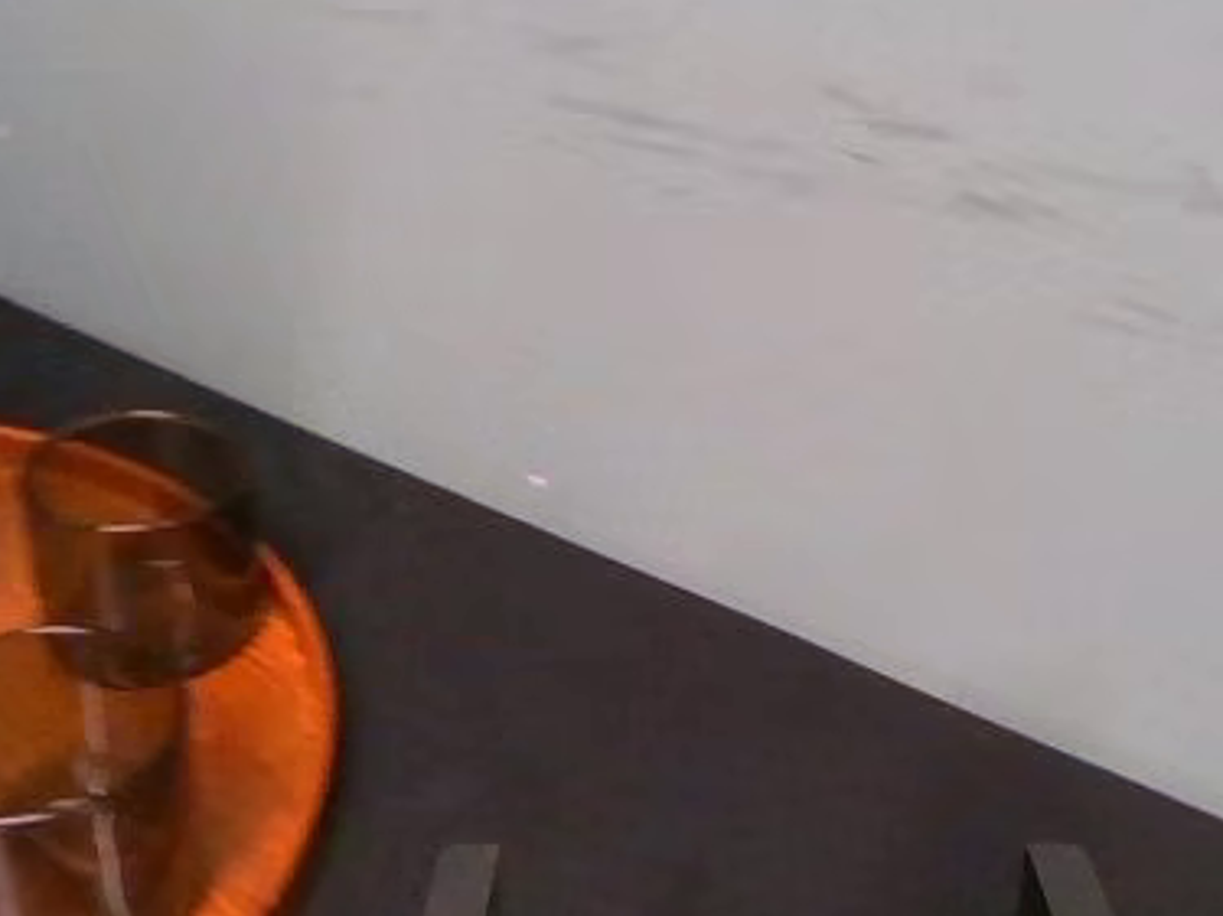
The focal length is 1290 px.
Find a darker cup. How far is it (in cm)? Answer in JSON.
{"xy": [135, 497], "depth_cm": 40.6}
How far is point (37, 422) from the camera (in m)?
0.510
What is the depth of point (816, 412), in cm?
43.2
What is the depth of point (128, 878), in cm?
28.6
